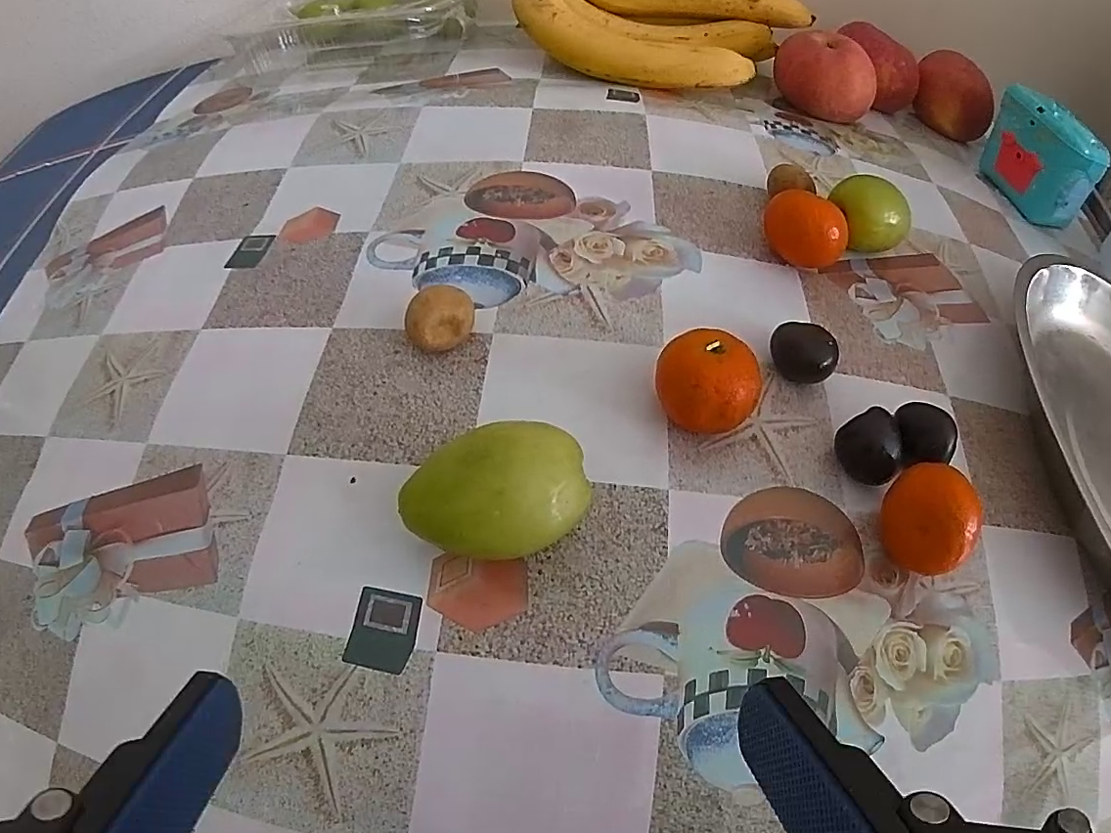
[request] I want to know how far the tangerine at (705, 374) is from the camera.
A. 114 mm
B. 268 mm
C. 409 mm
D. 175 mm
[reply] D. 175 mm
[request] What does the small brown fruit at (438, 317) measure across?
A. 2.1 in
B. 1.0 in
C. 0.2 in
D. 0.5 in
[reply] B. 1.0 in
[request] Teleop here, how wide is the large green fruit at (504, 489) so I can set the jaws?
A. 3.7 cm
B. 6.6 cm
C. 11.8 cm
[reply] A. 3.7 cm
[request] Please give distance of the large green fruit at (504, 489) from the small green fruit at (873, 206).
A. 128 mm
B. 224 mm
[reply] B. 224 mm
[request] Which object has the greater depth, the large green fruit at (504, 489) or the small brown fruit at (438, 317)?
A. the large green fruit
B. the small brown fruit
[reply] B. the small brown fruit
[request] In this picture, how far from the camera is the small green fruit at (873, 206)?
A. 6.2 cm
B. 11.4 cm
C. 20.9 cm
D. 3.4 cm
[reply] C. 20.9 cm
